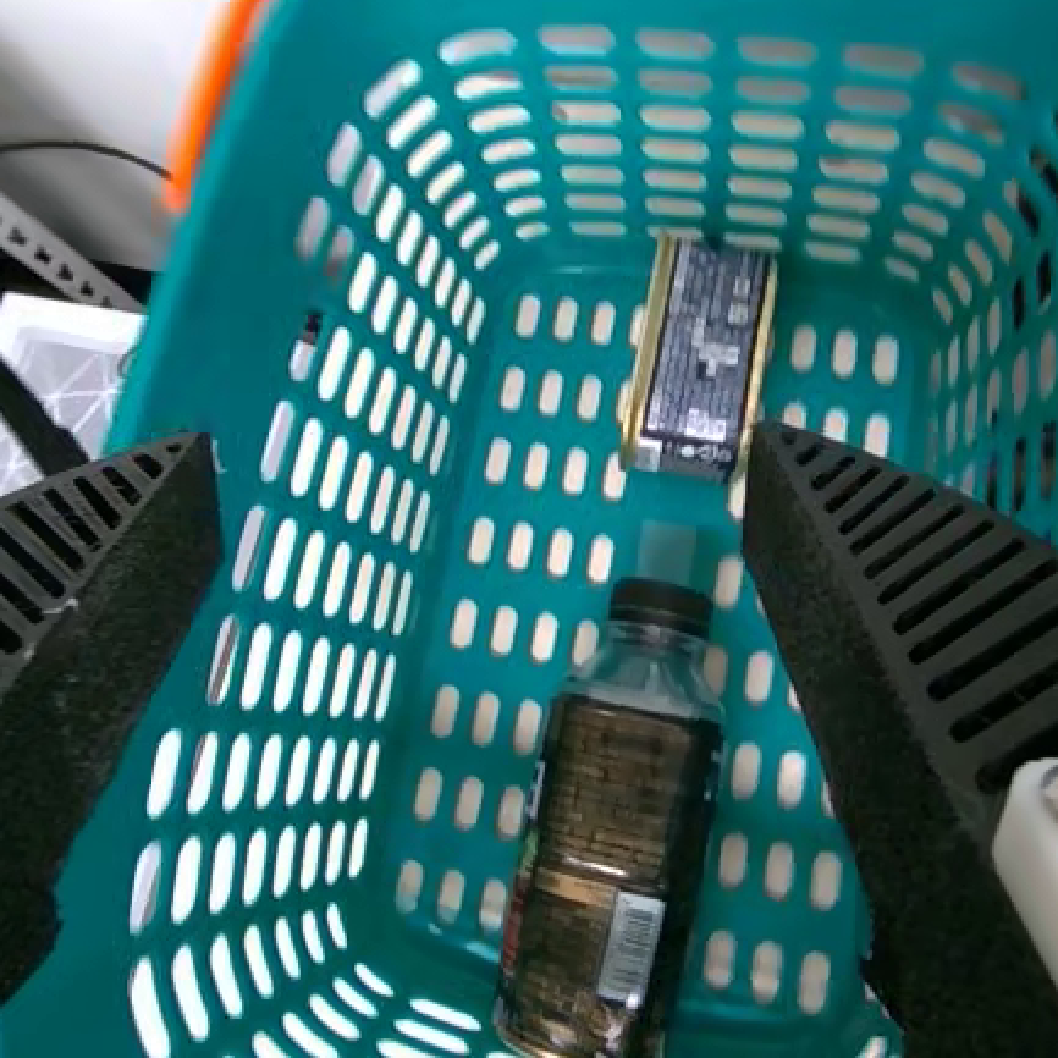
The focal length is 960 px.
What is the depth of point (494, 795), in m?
0.41
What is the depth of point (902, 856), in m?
0.08
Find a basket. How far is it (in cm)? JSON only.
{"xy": [309, 861], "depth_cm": 35.2}
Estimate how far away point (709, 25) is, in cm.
29.3
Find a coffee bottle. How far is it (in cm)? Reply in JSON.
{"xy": [616, 827], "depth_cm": 32.7}
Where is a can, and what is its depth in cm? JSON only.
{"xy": [702, 355], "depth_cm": 38.5}
